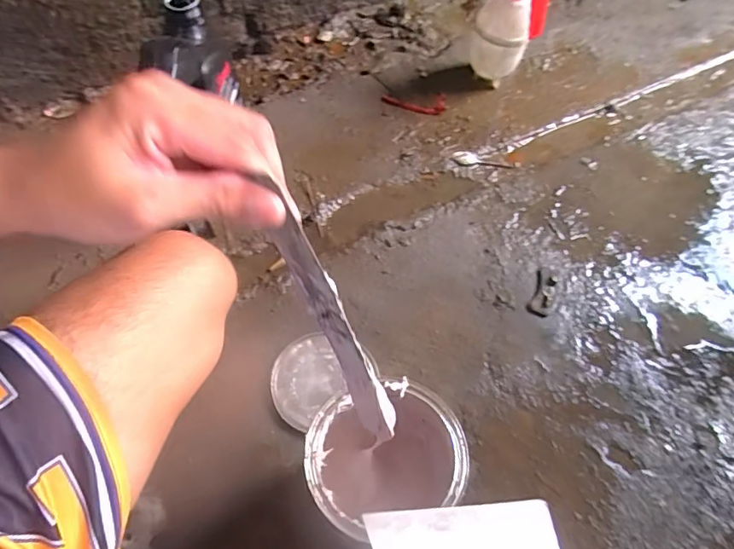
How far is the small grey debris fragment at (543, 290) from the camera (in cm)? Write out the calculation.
Endpoints: (548, 271), (535, 316)
True size ≈ 7.7 cm
Size in the image = √((548 − 535)² + (316 − 271)²) = 47 px
Focal length ≈ 510 px
Depth = focal length × true size ÷ size in the image = 510 × 7.7 ÷ 47 = 83.6 cm
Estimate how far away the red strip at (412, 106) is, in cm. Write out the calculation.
Endpoints: (381, 100), (445, 100)
True size ≈ 13.1 cm
Size in the image = 445 − 381 = 64 px
Depth = focal length × true size ÷ size in the image = 510 × 13.1 ÷ 64 = 104.4 cm
